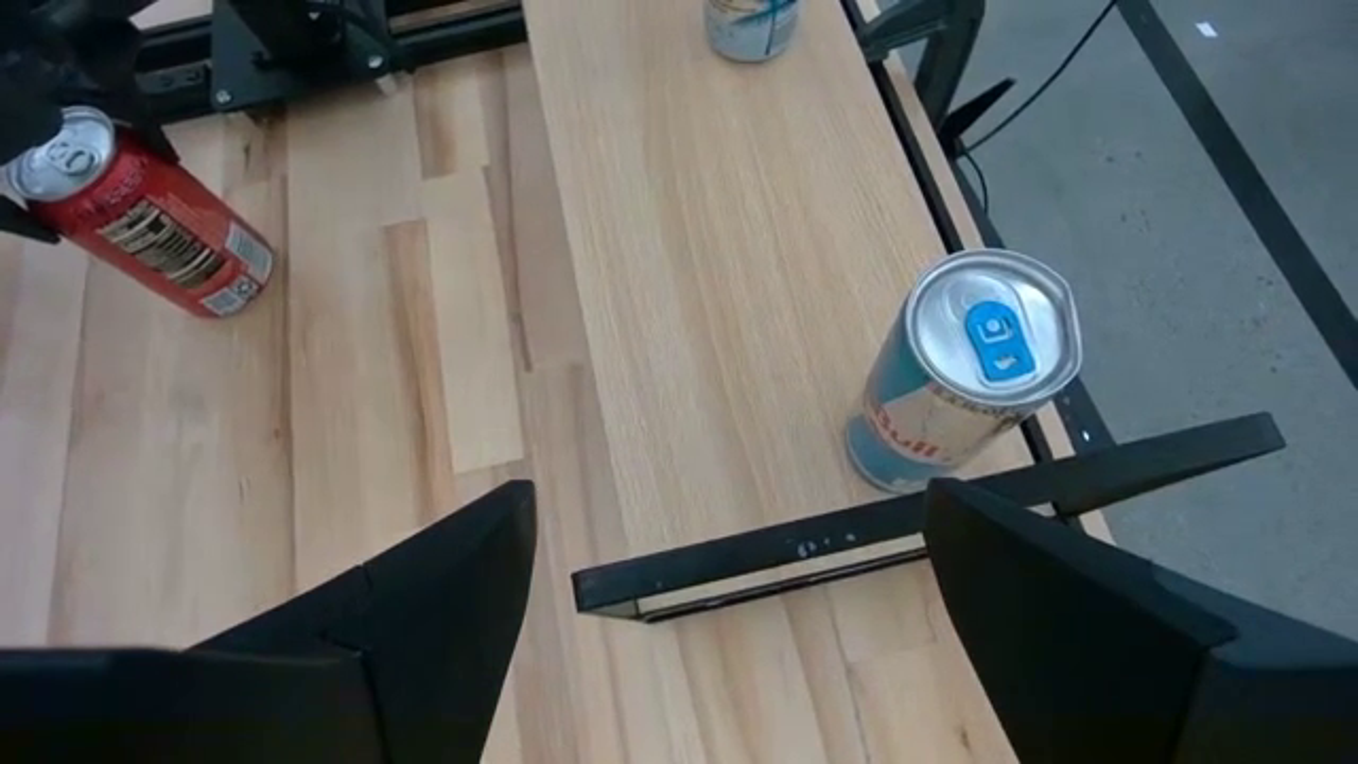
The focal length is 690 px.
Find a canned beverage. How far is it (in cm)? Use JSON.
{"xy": [979, 359], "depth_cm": 20.3}
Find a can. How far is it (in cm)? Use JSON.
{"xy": [115, 198], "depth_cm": 33.5}
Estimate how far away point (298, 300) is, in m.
0.436
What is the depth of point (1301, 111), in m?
1.395
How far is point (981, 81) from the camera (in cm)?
147.5
